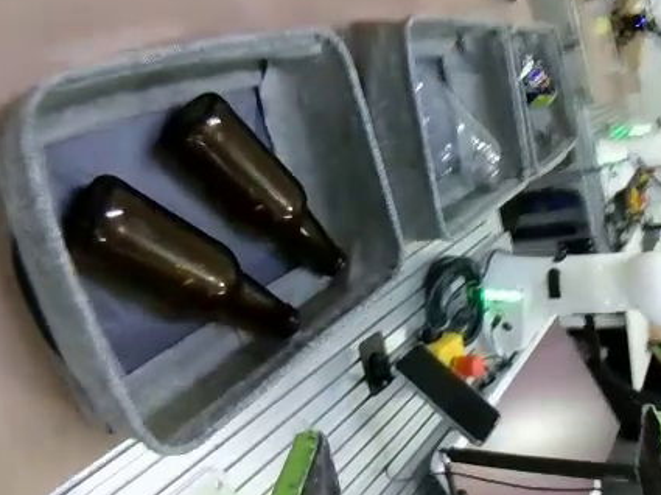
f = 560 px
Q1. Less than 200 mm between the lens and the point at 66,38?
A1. no

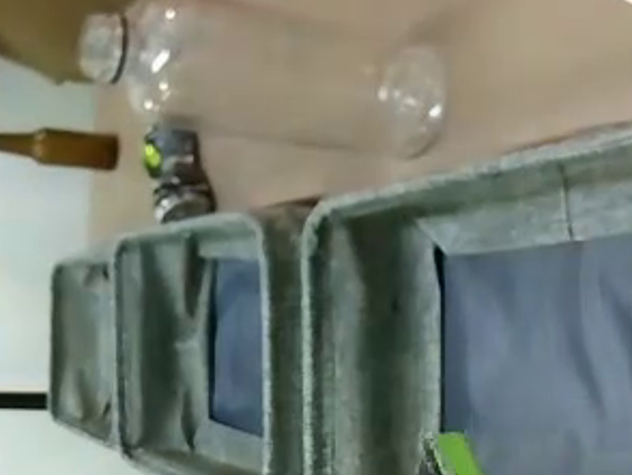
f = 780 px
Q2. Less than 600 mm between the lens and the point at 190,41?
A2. yes

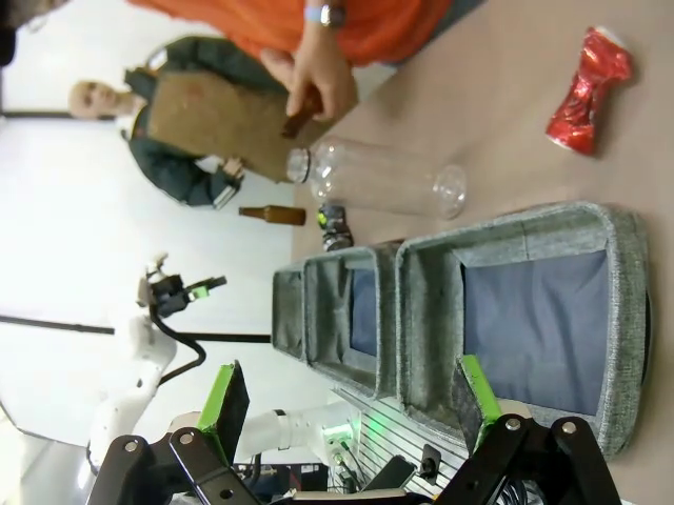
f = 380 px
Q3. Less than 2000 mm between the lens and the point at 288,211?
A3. yes

